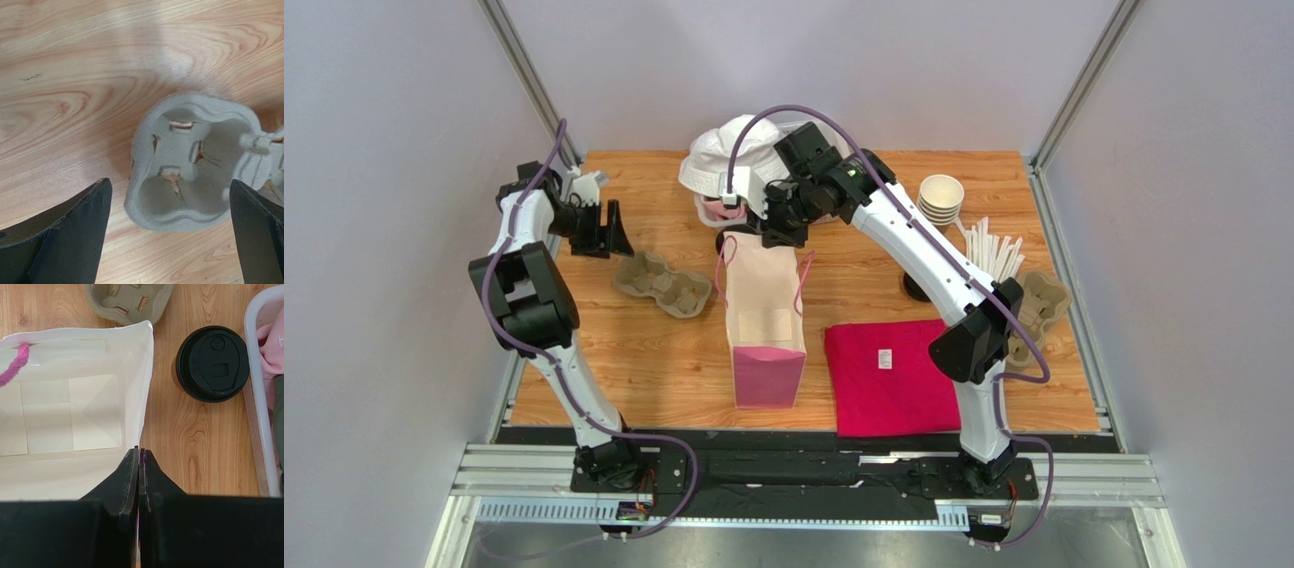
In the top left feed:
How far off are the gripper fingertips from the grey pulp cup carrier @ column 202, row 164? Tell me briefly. Approximately 97 mm.
